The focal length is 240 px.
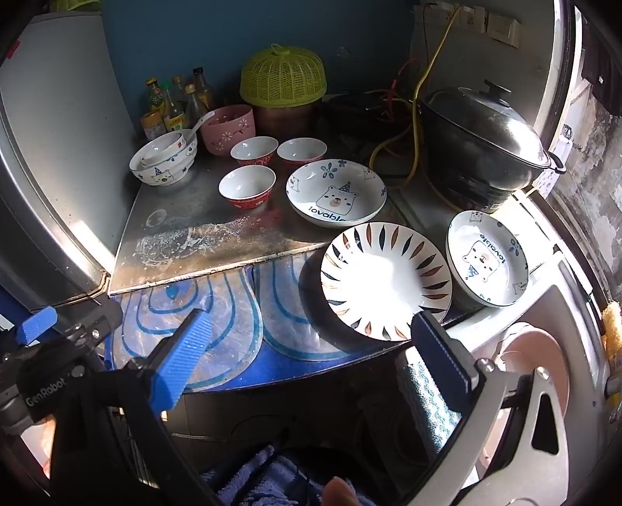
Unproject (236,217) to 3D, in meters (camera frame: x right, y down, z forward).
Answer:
(-0.133, -0.057, 0.418)

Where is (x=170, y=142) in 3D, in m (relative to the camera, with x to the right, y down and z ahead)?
(-0.350, -0.267, 0.478)

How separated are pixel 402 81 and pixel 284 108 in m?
0.529

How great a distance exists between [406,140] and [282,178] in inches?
12.81

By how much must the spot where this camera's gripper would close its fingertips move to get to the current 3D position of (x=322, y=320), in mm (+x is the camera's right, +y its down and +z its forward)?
(15, 57, 172)

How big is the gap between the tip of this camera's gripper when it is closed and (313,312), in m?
0.186

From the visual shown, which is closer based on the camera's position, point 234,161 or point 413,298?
point 413,298

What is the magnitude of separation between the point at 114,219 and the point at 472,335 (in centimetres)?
76.0

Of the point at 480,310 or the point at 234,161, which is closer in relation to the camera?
the point at 480,310

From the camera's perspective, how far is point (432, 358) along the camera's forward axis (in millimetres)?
85

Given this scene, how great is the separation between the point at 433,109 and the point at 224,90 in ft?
1.967

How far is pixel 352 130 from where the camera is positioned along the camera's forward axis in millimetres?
553

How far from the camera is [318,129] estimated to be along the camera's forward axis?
2.097 feet

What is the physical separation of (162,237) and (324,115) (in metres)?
0.510

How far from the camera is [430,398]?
0.719ft

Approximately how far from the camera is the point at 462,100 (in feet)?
0.901

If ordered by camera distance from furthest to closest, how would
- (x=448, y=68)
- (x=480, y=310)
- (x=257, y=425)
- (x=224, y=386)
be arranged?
(x=257, y=425)
(x=448, y=68)
(x=480, y=310)
(x=224, y=386)

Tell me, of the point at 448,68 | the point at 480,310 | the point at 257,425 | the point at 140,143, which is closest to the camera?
the point at 480,310

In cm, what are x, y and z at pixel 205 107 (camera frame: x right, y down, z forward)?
(-28.6, -38.8, 52.4)

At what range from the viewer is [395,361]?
10.68 inches

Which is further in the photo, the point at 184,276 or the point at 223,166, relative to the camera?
the point at 223,166

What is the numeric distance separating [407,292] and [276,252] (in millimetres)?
205

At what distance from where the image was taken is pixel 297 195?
425mm

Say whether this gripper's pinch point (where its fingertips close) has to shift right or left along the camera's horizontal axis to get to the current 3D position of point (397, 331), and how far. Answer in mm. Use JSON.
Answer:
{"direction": "right", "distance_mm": 110}

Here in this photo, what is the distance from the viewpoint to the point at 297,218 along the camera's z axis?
410 millimetres

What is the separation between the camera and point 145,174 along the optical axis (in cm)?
41.6

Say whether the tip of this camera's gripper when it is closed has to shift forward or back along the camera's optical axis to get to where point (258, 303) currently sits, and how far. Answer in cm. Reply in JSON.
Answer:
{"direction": "forward", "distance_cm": 19.1}
